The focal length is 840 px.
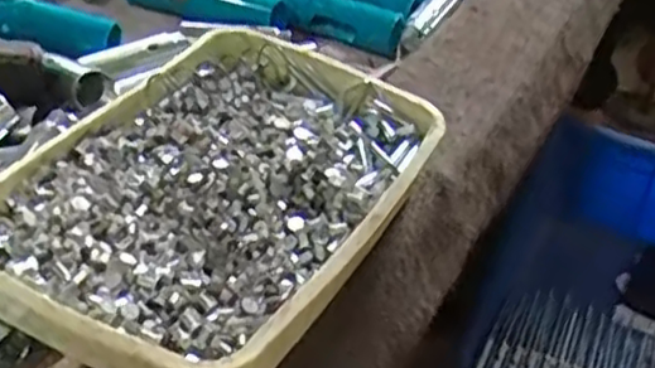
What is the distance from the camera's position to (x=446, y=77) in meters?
0.516

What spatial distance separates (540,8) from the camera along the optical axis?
0.599 m

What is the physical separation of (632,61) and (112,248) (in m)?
1.386

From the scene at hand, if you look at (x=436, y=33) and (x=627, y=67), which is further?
(x=627, y=67)

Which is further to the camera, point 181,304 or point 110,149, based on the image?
point 110,149

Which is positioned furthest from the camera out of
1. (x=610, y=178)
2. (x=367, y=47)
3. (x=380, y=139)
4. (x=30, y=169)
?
(x=610, y=178)

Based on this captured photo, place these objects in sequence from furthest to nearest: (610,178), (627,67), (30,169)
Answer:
1. (627,67)
2. (610,178)
3. (30,169)

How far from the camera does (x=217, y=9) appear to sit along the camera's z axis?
0.584 m

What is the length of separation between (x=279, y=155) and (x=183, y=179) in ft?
0.150

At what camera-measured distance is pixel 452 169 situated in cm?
44.7

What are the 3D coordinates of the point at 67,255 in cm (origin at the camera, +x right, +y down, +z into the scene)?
(-9.9, 2.7, 32.7)

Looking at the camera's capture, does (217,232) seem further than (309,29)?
No

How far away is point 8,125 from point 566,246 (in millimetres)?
609

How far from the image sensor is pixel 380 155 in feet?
1.332

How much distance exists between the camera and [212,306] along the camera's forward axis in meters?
0.318

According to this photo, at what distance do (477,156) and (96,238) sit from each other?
22.2 cm

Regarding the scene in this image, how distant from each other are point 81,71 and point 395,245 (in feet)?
0.694

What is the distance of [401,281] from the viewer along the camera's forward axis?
0.401 m

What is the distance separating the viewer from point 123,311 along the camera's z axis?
312mm

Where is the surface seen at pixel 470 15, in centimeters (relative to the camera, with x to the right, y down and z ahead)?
(9.9, -11.7, 57.9)

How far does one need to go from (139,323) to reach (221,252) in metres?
0.046

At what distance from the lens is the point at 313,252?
1.136ft

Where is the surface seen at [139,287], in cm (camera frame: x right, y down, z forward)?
(-7.1, 3.9, 32.2)
